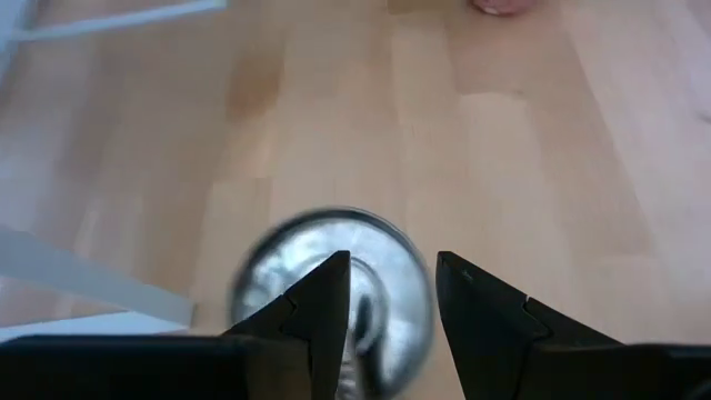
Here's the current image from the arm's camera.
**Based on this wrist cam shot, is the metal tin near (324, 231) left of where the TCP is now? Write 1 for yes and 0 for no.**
1

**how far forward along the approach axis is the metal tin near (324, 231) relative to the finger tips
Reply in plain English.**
The gripper's remaining advance to be level with the metal tin near (324, 231) is 3.3 cm.

